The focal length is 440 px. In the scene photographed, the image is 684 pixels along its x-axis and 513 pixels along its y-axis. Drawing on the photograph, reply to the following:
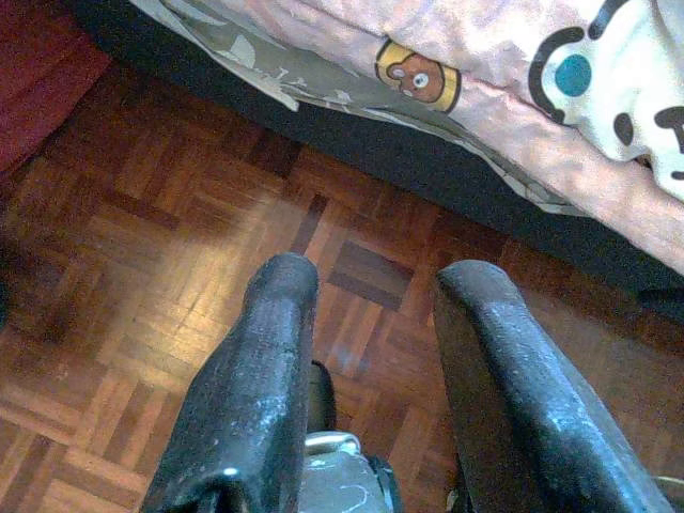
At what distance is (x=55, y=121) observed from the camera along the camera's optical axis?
0.670 meters

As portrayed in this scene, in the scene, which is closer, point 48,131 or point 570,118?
point 570,118

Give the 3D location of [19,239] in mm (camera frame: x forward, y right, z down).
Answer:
(686, -521, -13)

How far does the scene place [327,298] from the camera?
71.5 cm

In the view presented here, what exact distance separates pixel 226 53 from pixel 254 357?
0.494 m

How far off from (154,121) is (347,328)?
1.543ft

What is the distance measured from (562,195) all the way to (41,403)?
766mm

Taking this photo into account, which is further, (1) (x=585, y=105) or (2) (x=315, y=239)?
(2) (x=315, y=239)

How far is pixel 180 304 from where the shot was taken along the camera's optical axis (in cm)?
69.0

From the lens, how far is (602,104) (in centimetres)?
31.7

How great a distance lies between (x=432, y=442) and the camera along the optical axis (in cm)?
70.2

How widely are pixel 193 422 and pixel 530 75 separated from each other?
340 millimetres

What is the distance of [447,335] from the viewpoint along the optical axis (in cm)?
9.3

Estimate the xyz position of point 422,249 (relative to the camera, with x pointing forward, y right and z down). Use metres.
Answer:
(0.738, 0.127, 0.001)

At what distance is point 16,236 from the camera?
2.252ft

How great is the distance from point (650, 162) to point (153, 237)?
2.166 feet

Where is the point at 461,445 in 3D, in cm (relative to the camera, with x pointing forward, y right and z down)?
(8.0, 2.1, 3.7)

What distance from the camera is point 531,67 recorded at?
31.6cm

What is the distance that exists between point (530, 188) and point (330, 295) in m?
0.364

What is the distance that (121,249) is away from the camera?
69.5 cm

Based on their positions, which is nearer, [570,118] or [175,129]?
[570,118]
